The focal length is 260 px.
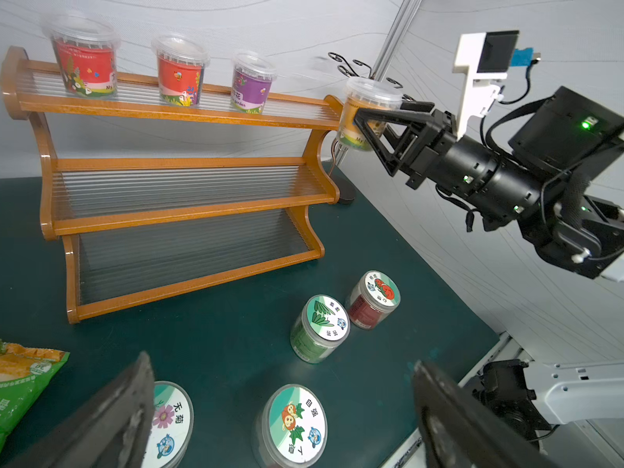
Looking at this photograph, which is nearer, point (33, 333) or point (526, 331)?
point (33, 333)

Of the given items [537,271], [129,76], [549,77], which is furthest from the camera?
[537,271]

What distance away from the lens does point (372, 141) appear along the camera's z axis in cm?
30.7

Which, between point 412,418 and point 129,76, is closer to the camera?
point 129,76

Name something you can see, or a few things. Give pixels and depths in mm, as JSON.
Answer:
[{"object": "seed container", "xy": [368, 91], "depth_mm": 298}, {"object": "shelf", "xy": [173, 112], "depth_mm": 313}]

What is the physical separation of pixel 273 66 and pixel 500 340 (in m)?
0.789

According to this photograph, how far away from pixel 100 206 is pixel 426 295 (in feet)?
2.396

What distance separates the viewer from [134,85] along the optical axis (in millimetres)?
327

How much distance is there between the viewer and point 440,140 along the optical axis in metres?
0.268

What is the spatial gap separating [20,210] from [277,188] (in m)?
0.489

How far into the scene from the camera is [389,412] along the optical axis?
19.18 inches

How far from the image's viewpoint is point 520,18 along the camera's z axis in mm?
613

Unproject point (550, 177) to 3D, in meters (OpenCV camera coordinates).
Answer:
(0.228, -0.051, 0.278)

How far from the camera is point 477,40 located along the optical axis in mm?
249

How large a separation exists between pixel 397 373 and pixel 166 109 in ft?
1.907

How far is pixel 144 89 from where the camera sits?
1.079 ft

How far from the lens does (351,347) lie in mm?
539

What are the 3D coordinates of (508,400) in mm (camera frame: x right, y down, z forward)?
(299, 240, 447)
